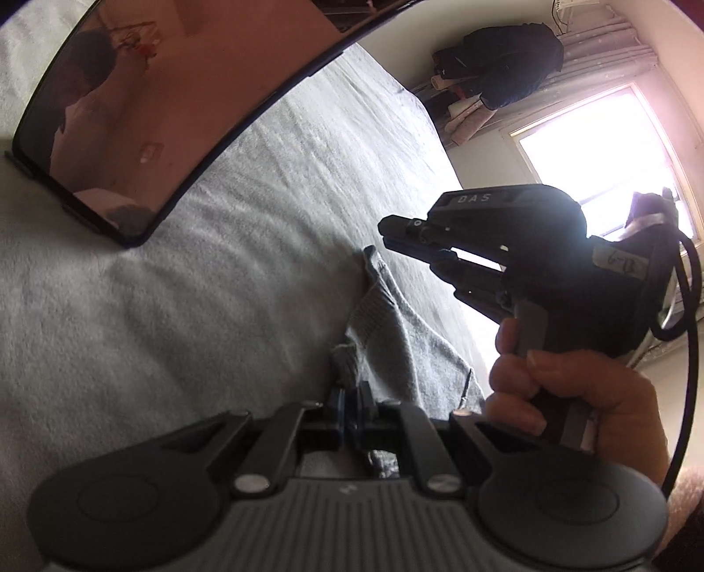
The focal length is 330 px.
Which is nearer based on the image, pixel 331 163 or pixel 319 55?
pixel 319 55

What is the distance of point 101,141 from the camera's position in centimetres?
7.3

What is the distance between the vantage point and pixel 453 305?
1.335ft

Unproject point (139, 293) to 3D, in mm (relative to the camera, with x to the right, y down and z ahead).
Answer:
(-72, -5, 97)

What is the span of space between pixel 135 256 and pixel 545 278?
0.176 m

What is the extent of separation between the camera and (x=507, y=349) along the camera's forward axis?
15.9 centimetres

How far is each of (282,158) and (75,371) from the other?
0.179m

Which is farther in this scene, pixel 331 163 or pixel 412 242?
pixel 331 163

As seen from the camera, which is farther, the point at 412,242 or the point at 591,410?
the point at 412,242

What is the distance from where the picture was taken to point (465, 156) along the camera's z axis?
2181 millimetres

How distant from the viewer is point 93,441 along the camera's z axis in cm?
6.5

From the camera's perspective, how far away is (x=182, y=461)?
0.063 meters

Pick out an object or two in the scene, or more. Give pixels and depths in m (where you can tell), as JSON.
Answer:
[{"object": "grey knitted garment", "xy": [396, 343], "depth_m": 0.209}, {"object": "dark-framed mirror", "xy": [145, 115]}]

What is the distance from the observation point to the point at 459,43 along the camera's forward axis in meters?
1.623

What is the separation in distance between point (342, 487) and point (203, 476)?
30 mm

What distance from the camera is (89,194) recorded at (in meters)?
0.082

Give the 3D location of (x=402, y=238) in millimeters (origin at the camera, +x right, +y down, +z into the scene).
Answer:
(36, -47, 210)

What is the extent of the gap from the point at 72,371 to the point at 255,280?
90 mm
